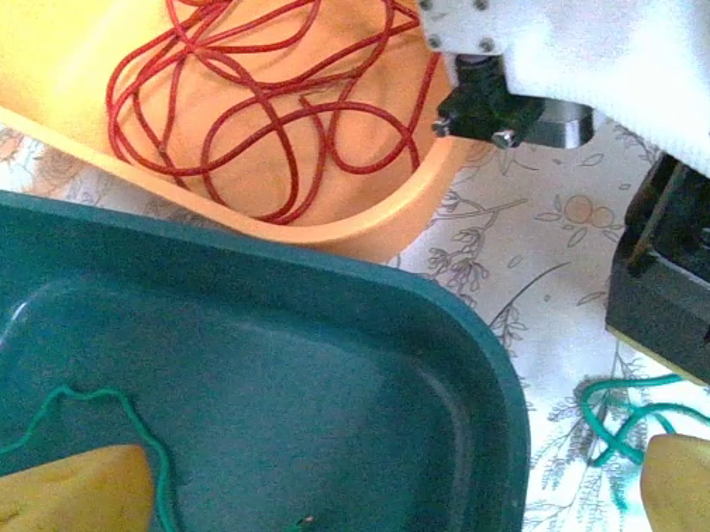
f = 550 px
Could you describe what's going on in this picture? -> An orange container holding a tangled red cord and a dark teal tray with a green cord sit on a surface with a printed plant pattern. More green cord lies on the patterned surface at the right. White and black mechanical parts come in from the upper right, and yellowish gripper fingers show at the bottom corners.
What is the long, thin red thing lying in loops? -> A red cord or rope
The table at pixel (569,317) closer than 14 in to the lens? -> yes
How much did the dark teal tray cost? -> I can't tell its price from the photo.
